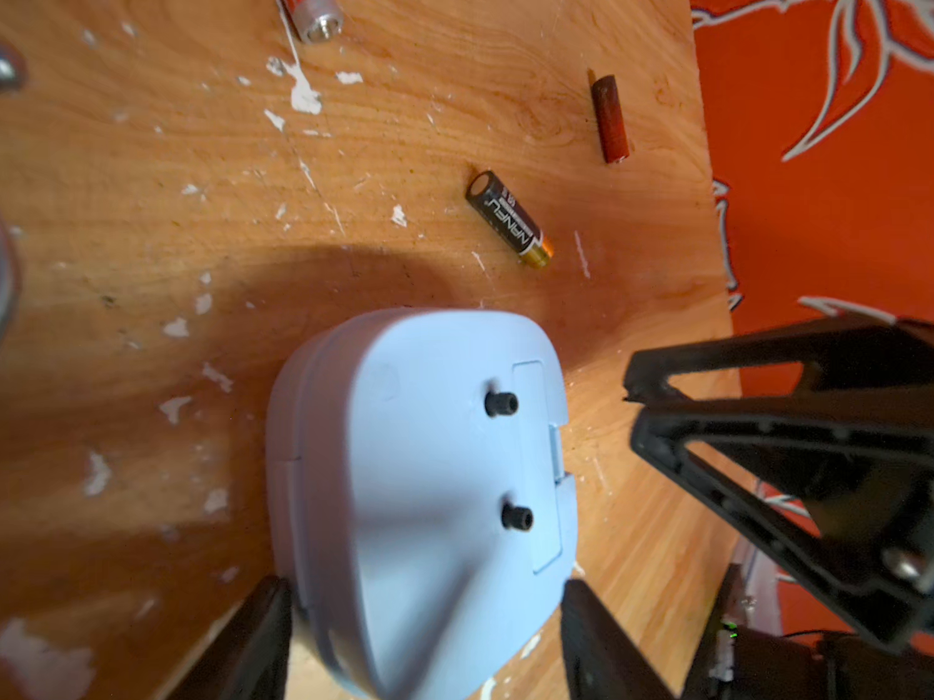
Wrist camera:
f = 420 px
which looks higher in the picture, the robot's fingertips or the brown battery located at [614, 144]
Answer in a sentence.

The brown battery located at [614, 144] is higher in the picture.

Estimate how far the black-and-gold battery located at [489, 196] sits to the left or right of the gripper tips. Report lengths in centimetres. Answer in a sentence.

Laterally, the black-and-gold battery located at [489, 196] lies away from the gripper tips by 2.1 cm right.

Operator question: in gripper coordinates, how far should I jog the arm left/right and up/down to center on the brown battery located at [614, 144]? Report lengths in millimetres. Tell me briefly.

Go 116 mm right and 83 mm up.

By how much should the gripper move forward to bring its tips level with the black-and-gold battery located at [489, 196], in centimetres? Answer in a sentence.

The axial distance from the jaws to the black-and-gold battery located at [489, 196] is 11.6 cm.

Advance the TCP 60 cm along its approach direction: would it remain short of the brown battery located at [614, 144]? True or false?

false

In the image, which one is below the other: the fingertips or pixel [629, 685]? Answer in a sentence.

Pixel [629, 685] appears below the fingertips in the image.

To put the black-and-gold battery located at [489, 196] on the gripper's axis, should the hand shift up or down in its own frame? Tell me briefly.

You'd move up.

